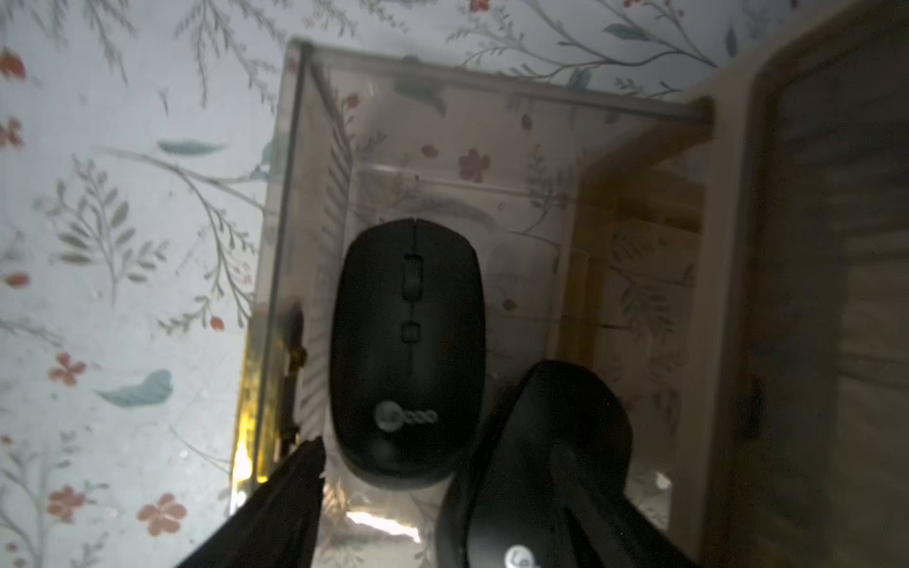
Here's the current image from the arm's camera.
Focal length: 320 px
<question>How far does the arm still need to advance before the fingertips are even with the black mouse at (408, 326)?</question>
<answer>3 cm from the fingertips.</answer>
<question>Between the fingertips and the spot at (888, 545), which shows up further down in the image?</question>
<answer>The spot at (888, 545) is further down in the image.</answer>
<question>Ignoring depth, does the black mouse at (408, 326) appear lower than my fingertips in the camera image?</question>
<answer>No.</answer>
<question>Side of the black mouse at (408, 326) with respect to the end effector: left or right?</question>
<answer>For the black mouse at (408, 326), it's left.</answer>
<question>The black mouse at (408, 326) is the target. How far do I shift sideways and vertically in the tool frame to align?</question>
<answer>Go 1 cm to the left and 2 cm up.</answer>
